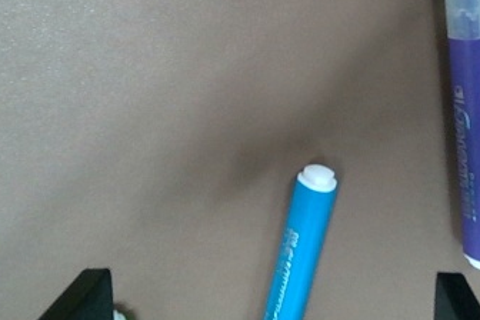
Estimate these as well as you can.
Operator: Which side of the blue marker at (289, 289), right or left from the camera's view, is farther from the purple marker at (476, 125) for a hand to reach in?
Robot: left
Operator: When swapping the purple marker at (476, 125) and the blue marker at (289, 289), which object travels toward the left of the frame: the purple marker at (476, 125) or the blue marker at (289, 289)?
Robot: the purple marker
